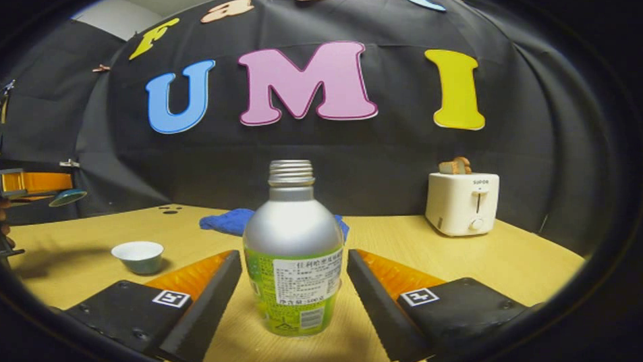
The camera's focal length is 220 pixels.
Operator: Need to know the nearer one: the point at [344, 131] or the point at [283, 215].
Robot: Looks like the point at [283, 215].
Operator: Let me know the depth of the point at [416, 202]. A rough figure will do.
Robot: It's about 0.57 m away.
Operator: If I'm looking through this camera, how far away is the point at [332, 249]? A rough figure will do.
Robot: Approximately 0.13 m.
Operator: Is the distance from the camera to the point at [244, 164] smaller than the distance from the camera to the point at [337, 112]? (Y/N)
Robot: N
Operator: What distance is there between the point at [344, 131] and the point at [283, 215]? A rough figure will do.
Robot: They're about 0.44 m apart.
